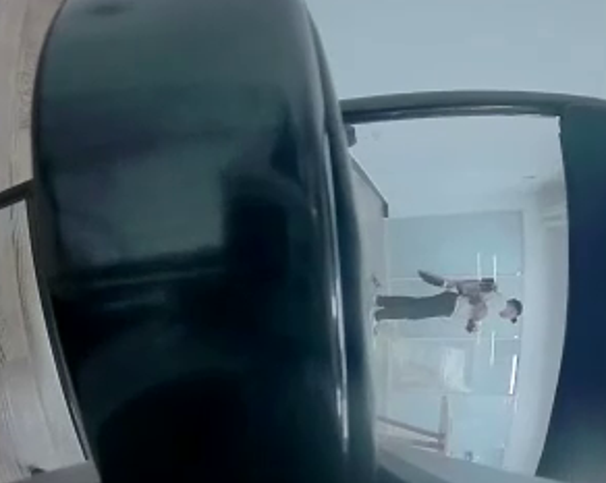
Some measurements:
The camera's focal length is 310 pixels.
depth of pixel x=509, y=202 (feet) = 14.9
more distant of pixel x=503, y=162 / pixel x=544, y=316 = pixel x=544, y=316
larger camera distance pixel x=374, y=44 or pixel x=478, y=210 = pixel x=478, y=210
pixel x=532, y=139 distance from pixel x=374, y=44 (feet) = 5.8
